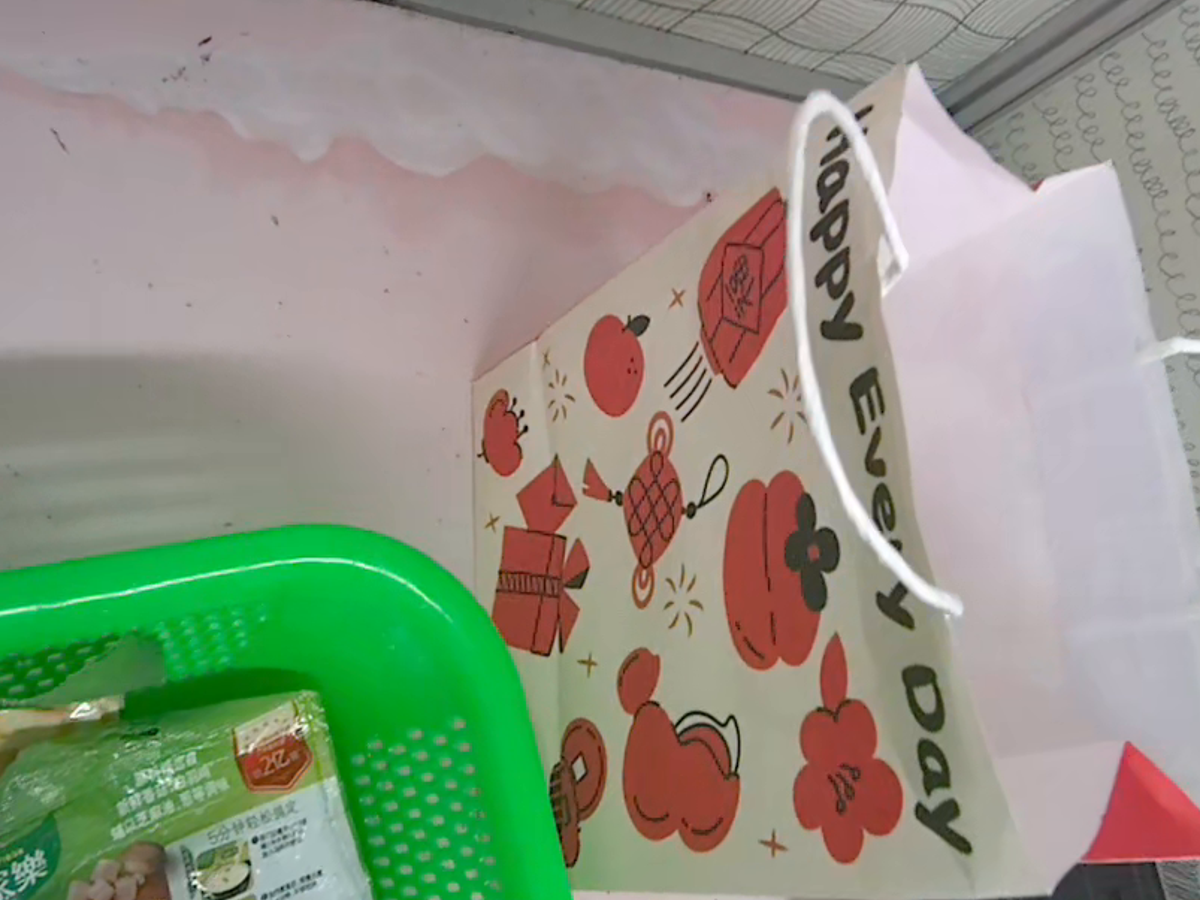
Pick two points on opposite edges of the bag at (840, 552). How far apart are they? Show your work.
True span ≈ 19.9 cm
Edge pixels: (767, 181), (909, 897)
Span in pixels = √((909 - 767)² + (897 - 181)²) = 730 px
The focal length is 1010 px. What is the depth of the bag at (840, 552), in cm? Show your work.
Distance from the camera = focal length · true span / span in pixels = 1010 · 19.9 / 730 = 27.5 cm
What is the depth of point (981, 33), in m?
0.736
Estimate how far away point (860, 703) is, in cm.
26.8
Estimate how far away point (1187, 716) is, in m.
0.293
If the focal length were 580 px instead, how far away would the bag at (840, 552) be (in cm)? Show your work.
Distance from the camera = focal length · true span / span in pixels = 580 · 19.9 / 730 = 15.8 cm
